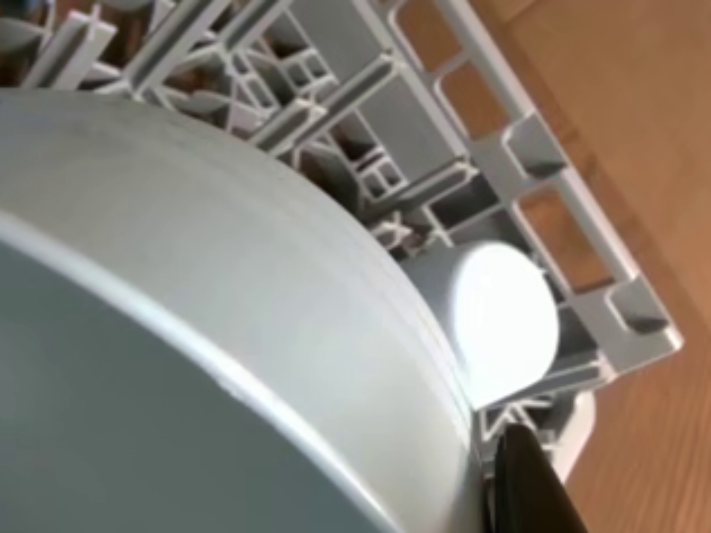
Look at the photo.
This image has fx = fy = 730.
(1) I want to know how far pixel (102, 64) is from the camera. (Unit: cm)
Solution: Pixel (102, 64) sits about 31.1 centimetres away.
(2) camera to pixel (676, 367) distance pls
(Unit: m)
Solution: 0.518 metres.
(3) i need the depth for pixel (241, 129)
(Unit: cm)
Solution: Roughly 33.6 centimetres from the viewpoint.
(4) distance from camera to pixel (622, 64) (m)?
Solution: Roughly 0.487 metres from the viewpoint.
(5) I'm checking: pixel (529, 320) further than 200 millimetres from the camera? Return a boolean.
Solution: true
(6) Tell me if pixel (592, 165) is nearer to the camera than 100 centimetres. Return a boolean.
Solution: true
